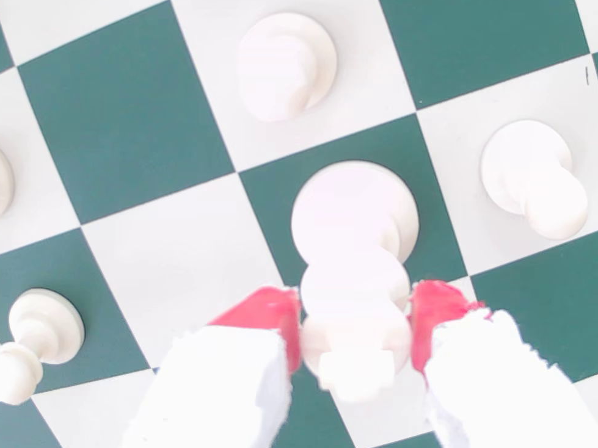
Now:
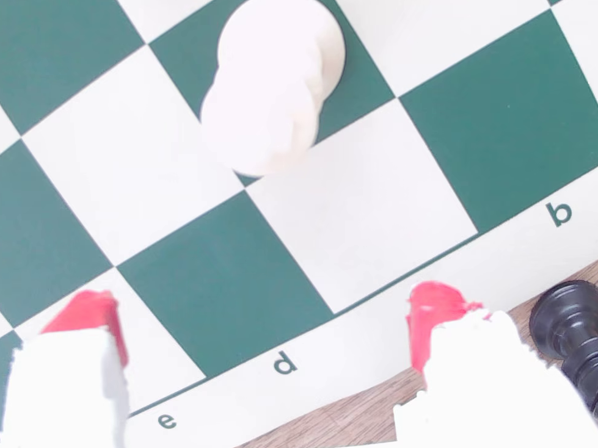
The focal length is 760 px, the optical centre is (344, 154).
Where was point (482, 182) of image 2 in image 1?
out of view
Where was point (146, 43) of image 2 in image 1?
[467, 274]
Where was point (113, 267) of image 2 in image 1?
out of view
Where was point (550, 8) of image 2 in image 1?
out of view
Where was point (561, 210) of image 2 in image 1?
out of view
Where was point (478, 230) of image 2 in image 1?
out of view
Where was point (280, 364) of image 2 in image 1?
out of view
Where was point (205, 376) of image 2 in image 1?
out of view
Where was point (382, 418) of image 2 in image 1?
out of view
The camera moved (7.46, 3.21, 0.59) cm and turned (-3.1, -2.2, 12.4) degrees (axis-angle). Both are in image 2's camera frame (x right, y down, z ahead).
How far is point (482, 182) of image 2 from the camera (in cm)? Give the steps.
In image 1: out of view, so can't triangulate
Depth by eye ≈ 15.7 cm
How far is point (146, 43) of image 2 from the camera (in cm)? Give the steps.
In image 1: (467, 274)
Lens distortion: too large to triangulate
Depth by eye ≈ 14.6 cm
